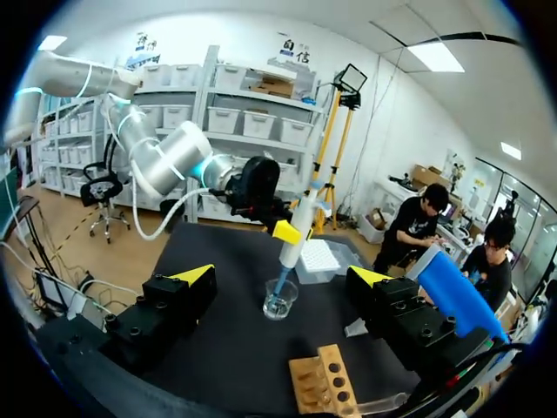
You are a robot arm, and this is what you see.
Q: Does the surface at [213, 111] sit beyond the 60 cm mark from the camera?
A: Yes.
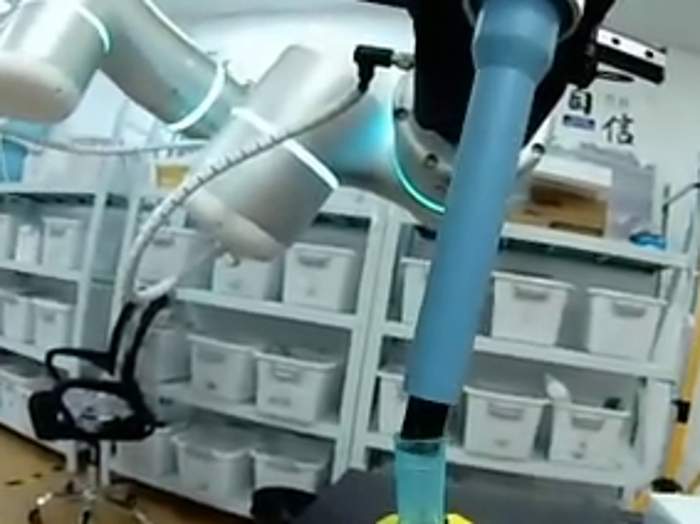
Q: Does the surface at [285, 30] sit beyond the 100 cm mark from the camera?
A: Yes.
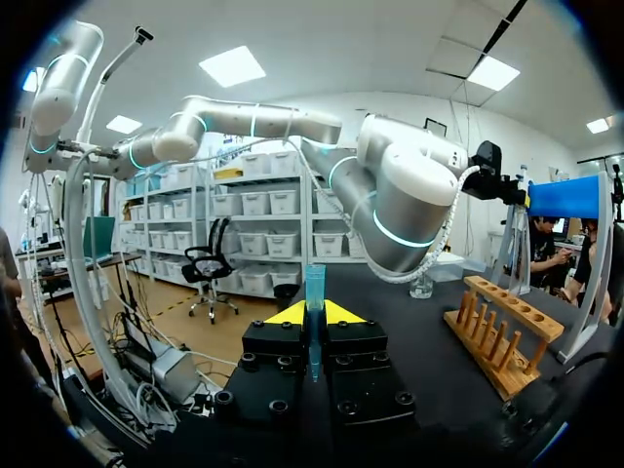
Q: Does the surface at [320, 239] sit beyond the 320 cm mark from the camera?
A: No.
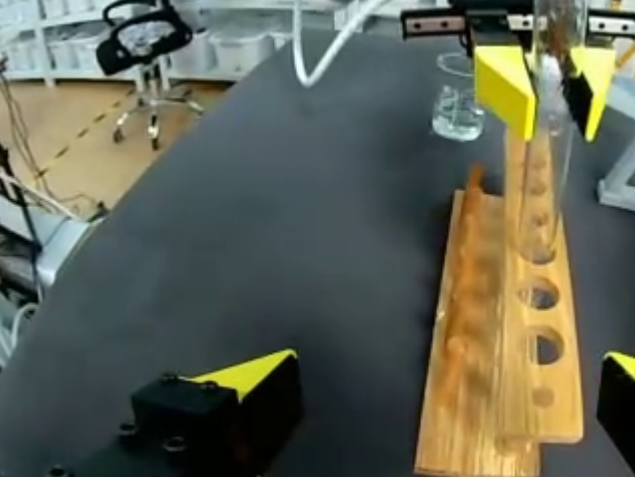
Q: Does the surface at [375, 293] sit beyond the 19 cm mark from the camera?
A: Yes.
